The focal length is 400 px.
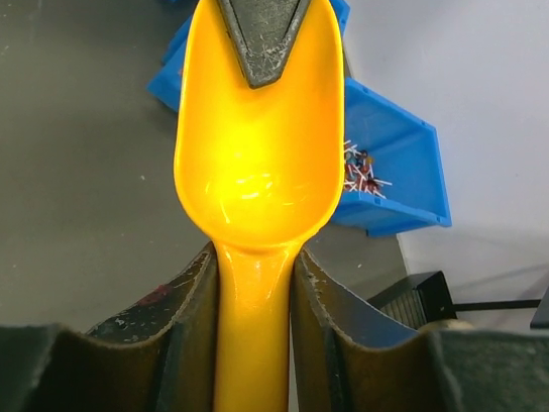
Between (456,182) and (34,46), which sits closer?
(34,46)

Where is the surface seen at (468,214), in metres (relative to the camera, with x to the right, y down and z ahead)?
(0.299, 0.013, 0.611)

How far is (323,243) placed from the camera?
53.2cm

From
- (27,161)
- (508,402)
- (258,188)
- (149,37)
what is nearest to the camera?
(508,402)

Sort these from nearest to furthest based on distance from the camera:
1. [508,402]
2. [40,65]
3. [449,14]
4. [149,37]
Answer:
[508,402] → [40,65] → [149,37] → [449,14]

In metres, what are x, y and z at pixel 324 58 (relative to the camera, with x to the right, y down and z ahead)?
(0.019, -0.057, 0.150)

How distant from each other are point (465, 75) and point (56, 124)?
21.90 inches

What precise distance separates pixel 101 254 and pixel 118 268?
19 mm

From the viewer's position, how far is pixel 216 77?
0.15m

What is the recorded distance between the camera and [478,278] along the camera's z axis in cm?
61.1

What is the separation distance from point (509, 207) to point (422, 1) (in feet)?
1.14

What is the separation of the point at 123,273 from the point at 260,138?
0.835ft

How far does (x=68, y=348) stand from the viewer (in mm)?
34

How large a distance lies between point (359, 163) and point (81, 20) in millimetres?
415

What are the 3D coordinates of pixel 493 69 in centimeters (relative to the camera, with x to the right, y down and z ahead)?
(31.5, -19.6, 56.4)

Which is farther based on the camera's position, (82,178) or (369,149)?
(369,149)

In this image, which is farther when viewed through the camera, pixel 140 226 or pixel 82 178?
pixel 140 226

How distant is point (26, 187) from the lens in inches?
12.31

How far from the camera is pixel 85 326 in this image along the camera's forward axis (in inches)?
12.54

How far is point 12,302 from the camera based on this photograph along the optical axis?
0.29 m

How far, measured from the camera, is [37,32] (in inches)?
13.60

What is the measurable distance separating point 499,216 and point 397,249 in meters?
0.16

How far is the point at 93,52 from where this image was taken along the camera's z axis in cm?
37.7
